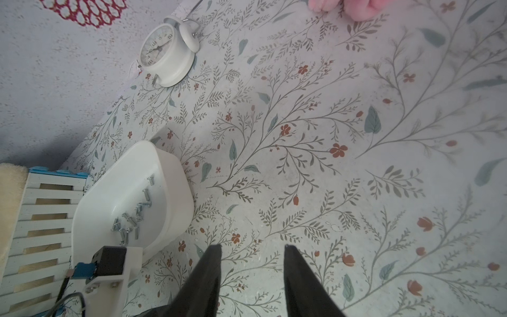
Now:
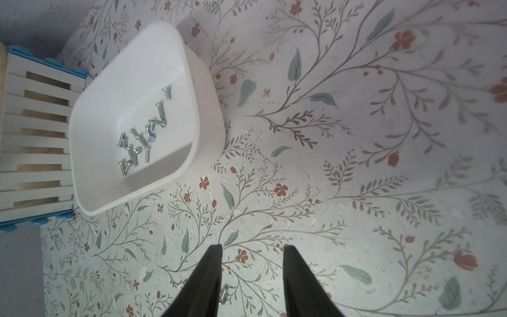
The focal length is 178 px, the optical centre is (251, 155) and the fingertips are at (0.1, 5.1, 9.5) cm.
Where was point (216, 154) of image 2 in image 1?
[188, 220]
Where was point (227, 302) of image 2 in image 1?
out of view
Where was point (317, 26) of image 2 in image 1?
[241, 126]
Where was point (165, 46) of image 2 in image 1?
[148, 152]
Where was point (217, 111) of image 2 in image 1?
[186, 188]
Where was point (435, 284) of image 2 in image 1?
[338, 283]
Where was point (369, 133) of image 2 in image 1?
[280, 186]
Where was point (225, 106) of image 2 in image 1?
[192, 183]
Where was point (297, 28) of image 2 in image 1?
[231, 128]
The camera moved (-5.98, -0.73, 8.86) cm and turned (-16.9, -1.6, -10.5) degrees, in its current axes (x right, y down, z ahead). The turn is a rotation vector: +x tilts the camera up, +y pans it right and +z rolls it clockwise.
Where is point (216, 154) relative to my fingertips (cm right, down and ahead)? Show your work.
Match in image 1: (188, 220)
Lens distortion: small
Without the rotation = (188, 220) rotated by (16.9, 1.6, 10.5) degrees = (191, 154)
Parallax in x = 191 - 216 = -25 px
Pixels from centre = 191 - 251 = -60 px
Depth = (focal length * move right - pixels from centre * move ahead) / parallax = (178 * (-5.98) - (-60) * 8.86) / (-25) = (-1064.44 - (-531.6)) / (-25) = -532.84 / (-25) = 21.3 cm
Right of the camera = (x - centre x) * depth / focal length = (216 - 251) * 21.3 / 178 = -4.2 cm
Down from the camera = (y - centre y) * depth / focal length = (154 - 155) * 21.3 / 178 = -0.1 cm
From the fingertips = (right, down, depth) - fingertips = (-4.2, -0.1, 21.3) - (0.1, 5.1, 9.5) = (-4.3, -5.2, 11.8) cm
Is that point where the fingertips would close? no
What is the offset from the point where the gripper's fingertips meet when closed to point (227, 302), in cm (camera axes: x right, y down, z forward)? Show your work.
Match in image 1: out of view, so can't triangulate
Depth ~ 21.5 cm
Right of the camera ~ -2.9 cm
Down from the camera ~ 16.7 cm
From the fingertips = (right, down, depth) - fingertips = (-2.9, 16.7, 21.5) - (0.1, 5.1, 9.5) = (-3.0, 11.6, 12.0) cm
Is that point where the fingertips would close? no
